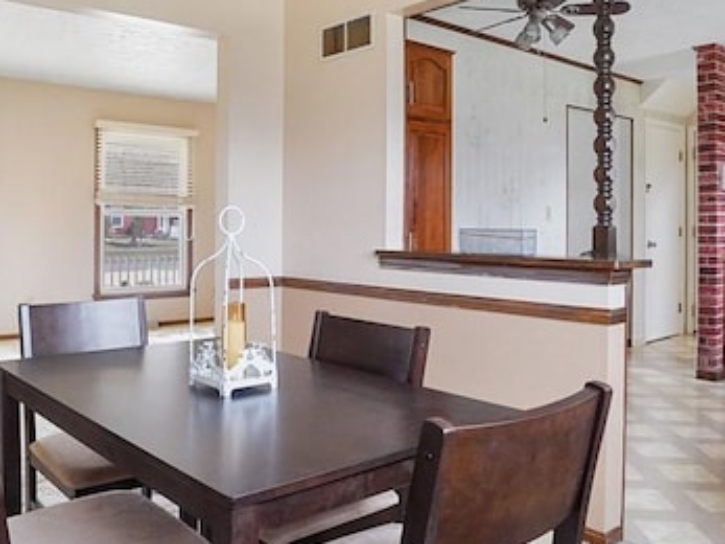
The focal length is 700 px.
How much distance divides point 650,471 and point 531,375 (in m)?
1.03

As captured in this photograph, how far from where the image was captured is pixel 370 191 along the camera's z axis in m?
3.47

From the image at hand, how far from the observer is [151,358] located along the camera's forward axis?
6.84 ft

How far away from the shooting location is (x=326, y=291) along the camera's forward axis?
12.1 feet

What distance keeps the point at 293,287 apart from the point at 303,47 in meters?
1.34

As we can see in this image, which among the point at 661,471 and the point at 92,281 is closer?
the point at 661,471

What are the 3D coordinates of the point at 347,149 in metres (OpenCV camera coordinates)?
(-0.08, -0.63, 3.55)

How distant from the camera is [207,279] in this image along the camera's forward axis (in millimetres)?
7780

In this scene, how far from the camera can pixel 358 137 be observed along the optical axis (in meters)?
3.49

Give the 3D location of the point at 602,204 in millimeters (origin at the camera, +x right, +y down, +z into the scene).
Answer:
(903, -266, 2736)

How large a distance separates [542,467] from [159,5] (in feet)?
9.86

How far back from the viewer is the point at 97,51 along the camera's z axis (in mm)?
5205

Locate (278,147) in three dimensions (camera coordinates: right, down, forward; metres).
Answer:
(-0.48, -0.71, 3.90)

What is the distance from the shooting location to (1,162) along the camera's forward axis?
6.12 meters

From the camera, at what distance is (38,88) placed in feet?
20.6

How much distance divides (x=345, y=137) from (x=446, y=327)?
3.69 ft

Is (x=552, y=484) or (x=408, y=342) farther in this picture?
(x=408, y=342)

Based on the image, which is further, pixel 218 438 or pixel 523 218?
pixel 523 218

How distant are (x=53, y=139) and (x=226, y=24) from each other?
11.9 ft

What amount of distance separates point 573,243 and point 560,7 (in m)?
2.87

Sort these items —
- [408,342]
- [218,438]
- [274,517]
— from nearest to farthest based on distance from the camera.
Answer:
[274,517]
[218,438]
[408,342]

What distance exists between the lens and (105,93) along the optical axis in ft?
22.0

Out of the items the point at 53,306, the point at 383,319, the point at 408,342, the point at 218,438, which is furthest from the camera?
the point at 383,319
